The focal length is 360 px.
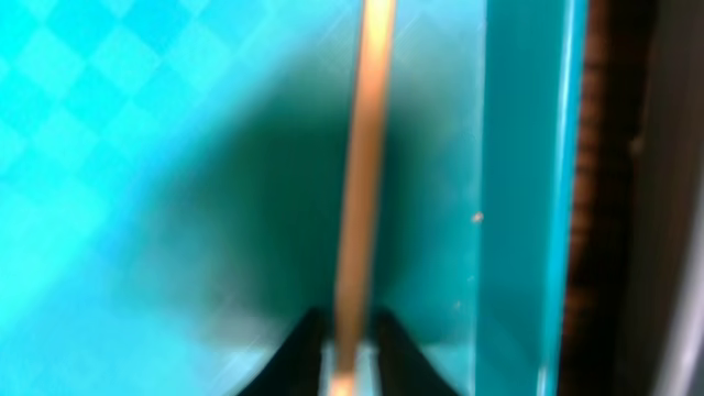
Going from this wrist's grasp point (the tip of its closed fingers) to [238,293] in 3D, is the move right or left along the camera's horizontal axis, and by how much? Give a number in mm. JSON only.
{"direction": "left", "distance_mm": 30}

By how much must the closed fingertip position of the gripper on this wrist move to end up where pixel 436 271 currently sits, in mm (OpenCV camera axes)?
(23, -15, 1)

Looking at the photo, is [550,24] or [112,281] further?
[112,281]

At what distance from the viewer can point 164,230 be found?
0.305ft

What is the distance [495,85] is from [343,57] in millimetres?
37

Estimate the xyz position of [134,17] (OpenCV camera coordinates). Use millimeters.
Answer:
(-51, -43, 84)

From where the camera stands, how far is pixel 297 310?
0.10m

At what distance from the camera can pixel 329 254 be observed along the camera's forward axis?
9.5cm

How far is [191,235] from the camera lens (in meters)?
0.09

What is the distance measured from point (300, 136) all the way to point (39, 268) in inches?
3.09

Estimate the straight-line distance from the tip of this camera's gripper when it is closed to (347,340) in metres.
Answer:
0.004

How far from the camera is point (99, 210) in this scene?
0.301ft

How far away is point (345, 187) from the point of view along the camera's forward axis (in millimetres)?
91

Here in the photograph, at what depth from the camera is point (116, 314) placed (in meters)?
0.10

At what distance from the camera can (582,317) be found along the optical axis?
0.10 m

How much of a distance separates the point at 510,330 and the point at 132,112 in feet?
0.36

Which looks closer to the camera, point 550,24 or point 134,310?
point 550,24

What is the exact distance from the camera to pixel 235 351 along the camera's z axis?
0.10 metres

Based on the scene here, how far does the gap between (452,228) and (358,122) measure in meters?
0.04

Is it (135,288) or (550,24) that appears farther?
(135,288)

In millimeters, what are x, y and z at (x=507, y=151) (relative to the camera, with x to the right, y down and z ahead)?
(38, -11, 85)

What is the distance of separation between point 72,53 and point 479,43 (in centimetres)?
9.8

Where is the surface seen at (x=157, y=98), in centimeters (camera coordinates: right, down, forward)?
(-4.7, -2.4, 8.7)

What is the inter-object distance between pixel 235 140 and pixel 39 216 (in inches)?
2.19
